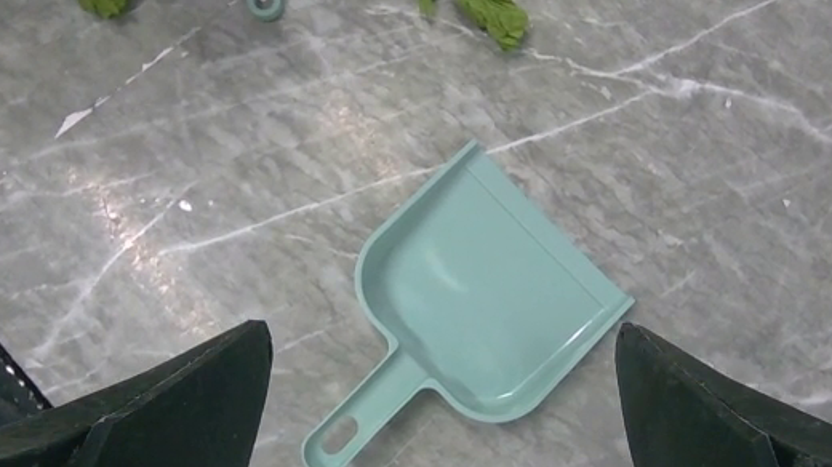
How far is the teal dustpan at (268, 5) displaced sideways from the gripper fingers?
Left 4.8 inches
Give the horizontal offset in the image from the fingertips to the handle at (396, 381).
Left 1.3 inches
Question for the scene: gripper goes 9 inches ahead in its facing direction — is the handle at (396, 381) still beyond it? Yes or no?
No
Determine the axial distance between the fingertips and the teal dustpan at (268, 5).
About 11.9 inches
